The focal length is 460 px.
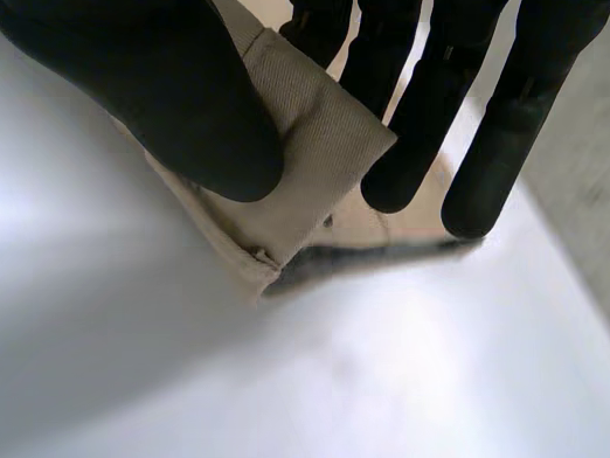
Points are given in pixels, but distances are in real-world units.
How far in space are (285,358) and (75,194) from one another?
125 mm

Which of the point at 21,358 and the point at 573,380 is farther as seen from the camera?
the point at 573,380

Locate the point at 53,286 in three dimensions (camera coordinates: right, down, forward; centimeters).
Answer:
(-9.8, 2.3, 18.4)

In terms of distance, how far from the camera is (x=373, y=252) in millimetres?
320

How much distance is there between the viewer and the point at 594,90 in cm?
57.5

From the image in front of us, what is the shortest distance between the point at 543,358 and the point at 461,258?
12.6 centimetres

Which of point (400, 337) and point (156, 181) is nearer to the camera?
point (156, 181)

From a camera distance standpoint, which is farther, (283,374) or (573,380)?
(573,380)

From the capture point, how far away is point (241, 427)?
0.662 ft

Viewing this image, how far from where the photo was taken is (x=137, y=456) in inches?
6.79

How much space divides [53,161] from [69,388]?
99 mm

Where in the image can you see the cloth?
(309,146)

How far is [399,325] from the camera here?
0.30m

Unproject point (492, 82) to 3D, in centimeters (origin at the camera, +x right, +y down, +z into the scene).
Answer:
(27.6, -21.6, 66.1)

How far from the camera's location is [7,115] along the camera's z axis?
0.20 metres

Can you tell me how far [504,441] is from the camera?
12.34 inches

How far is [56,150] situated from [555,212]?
62.2 cm

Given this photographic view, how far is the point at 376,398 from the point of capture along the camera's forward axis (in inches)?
10.15
